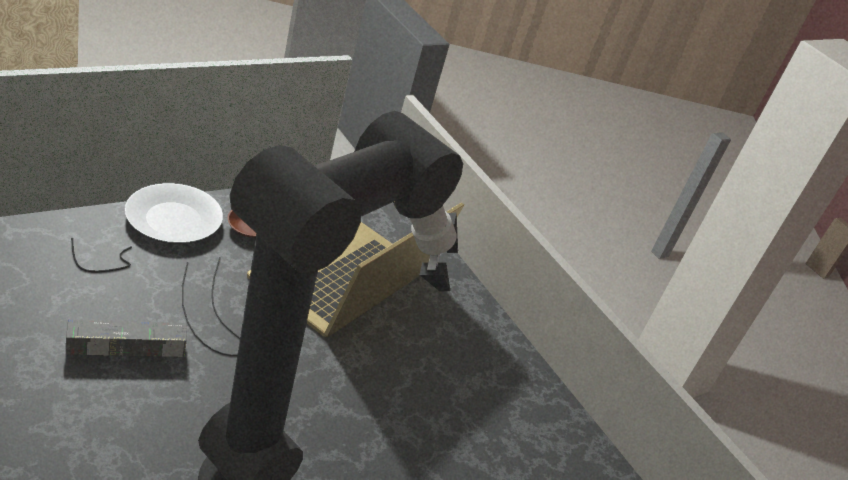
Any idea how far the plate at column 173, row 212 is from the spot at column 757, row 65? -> Looks like 411 cm.
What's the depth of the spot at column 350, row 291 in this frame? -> Depth: 158 cm.
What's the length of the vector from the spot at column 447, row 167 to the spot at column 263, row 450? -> That's roughly 46 cm.
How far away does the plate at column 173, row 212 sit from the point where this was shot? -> Its depth is about 183 cm.
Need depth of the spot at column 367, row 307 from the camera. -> Its depth is about 173 cm.
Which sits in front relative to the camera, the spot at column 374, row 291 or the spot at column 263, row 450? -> The spot at column 263, row 450 sits closer.
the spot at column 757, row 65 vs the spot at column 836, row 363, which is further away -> Probably the spot at column 757, row 65.
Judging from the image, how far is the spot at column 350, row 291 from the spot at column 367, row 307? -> It's about 16 cm.
